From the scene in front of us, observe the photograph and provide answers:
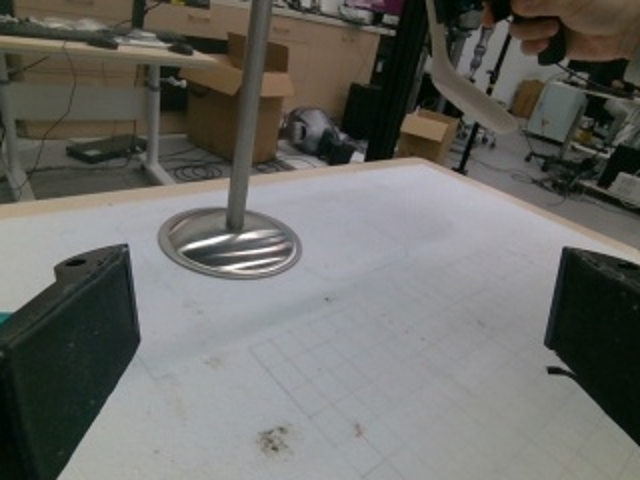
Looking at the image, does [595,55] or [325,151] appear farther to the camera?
[325,151]

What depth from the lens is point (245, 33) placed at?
273.4 cm

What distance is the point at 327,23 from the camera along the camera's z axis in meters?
3.15

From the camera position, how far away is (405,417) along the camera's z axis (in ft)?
0.98

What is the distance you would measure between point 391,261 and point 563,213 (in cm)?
284.9

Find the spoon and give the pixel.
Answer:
(475, 101)

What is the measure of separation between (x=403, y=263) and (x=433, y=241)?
87 millimetres

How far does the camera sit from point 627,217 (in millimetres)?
3081

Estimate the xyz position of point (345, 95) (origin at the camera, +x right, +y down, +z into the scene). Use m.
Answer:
(0.200, -1.194, 3.585)

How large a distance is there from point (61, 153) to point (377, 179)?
2067 mm

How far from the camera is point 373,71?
3.68 m

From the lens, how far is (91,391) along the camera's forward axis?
0.228 ft

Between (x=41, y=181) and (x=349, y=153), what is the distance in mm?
1683

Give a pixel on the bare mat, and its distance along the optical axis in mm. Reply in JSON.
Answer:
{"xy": [435, 301], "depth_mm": 437}

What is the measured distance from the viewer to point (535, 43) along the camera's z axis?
42.1 centimetres

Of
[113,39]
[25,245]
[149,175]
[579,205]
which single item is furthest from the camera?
[579,205]

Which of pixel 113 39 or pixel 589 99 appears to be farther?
pixel 589 99

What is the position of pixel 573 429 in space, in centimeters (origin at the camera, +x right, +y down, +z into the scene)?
(18.3, 13.7, 32.2)

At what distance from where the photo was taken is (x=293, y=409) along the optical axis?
28.6cm
